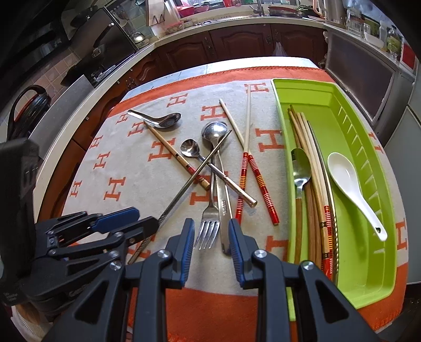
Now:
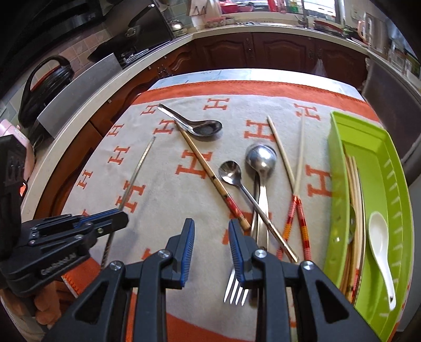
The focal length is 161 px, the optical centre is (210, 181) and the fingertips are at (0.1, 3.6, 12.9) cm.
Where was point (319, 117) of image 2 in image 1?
[267, 89]
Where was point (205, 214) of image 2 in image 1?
[174, 184]
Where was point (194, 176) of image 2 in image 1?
[162, 159]
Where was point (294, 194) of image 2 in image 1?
[245, 152]
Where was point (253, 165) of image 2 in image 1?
[207, 138]
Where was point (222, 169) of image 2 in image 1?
[182, 147]
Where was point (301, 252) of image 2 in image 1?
[261, 198]
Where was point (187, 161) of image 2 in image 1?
[156, 149]
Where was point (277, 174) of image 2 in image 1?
[230, 141]
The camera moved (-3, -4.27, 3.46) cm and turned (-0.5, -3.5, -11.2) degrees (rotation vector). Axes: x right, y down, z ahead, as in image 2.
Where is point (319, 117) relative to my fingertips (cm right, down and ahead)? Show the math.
Match in image 1: (267, 89)
Lens distortion: too large to triangulate
Depth ≈ 22.0 cm
Right of the camera ≈ 19.0 cm
Down from the camera ≈ -11.3 cm
Offset = (right, down, depth) − fingertips = (19.0, -11.3, 22.0) − (0.1, 3.6, 12.9) = (18.9, -14.9, 9.1) cm
Between the fingers? no
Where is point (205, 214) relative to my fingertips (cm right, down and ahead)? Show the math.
Match in image 1: (174, 184)
Lens distortion: small
Without the rotation = (174, 184) rotated by (0.5, 3.5, 11.2) degrees = (184, 177)
Parallax in y = 177 − 214 = -37 px
Pixels from centre = 177 − 181 = -4 px
Depth = (focal length × move down − pixels from centre × move ahead) ÷ parallax = (161 × (-4.27) − (-4) × 3.46) ÷ (-37) = (-687.47 − (-13.84)) ÷ (-37) = -673.63 ÷ (-37) = 18.2 cm
Right of the camera = (x − centre x) × depth ÷ focal length = (205 − 210) × 18.2 ÷ 161 = -0.6 cm
Down from the camera = (y − centre y) × depth ÷ focal length = (214 − 181) × 18.2 ÷ 161 = 3.7 cm
Offset = (right, down, depth) − fingertips = (-0.6, 3.7, 18.2) − (0.1, 3.6, 12.9) = (-0.7, 0.1, 5.3) cm
Between the fingers? no
